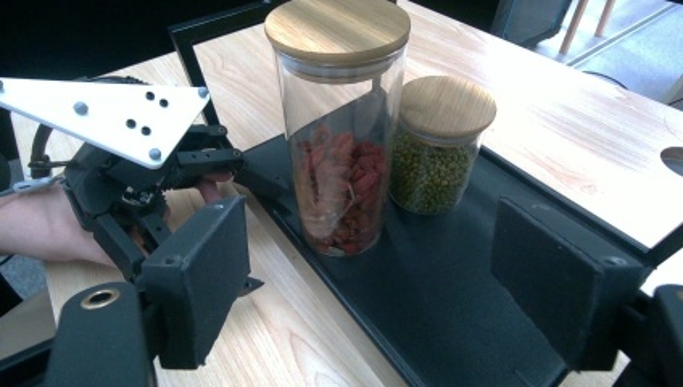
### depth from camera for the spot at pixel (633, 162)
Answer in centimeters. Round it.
Its depth is about 33 cm.

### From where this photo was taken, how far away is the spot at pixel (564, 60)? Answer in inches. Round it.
Roughly 68 in from the viewpoint.

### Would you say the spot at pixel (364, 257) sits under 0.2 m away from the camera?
No

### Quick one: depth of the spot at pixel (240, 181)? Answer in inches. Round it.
11 in from the camera.

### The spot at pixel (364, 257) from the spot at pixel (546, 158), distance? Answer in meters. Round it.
About 0.22 m, straight-line.

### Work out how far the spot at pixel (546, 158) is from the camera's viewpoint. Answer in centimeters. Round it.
34 cm from the camera.

